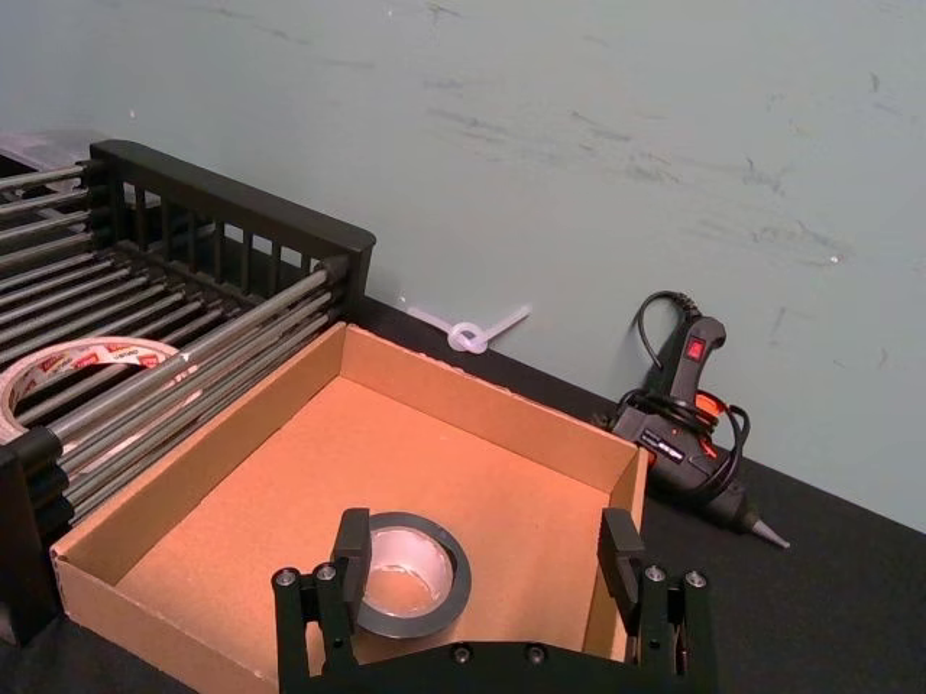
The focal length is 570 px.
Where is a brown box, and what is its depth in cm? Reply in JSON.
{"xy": [362, 422], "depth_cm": 34.1}
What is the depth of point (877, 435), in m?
0.36
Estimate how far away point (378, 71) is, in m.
0.39
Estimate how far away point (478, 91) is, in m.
0.36
